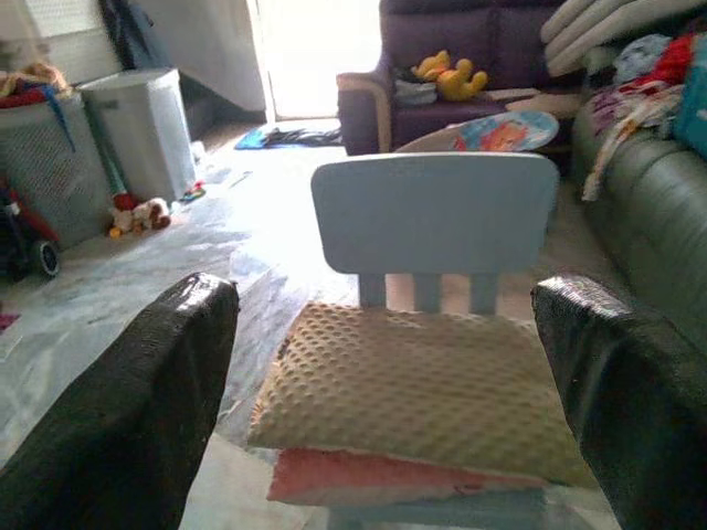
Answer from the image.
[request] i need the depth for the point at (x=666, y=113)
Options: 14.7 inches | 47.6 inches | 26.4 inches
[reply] 47.6 inches
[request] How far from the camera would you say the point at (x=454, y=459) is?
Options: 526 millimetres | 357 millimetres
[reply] 526 millimetres
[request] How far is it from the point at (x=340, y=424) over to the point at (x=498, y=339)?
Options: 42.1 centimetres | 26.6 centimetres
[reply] 26.6 centimetres
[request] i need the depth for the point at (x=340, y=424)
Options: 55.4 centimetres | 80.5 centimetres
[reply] 55.4 centimetres
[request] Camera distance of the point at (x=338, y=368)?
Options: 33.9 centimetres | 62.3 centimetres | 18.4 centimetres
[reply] 62.3 centimetres
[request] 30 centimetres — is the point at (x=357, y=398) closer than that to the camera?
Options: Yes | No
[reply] No
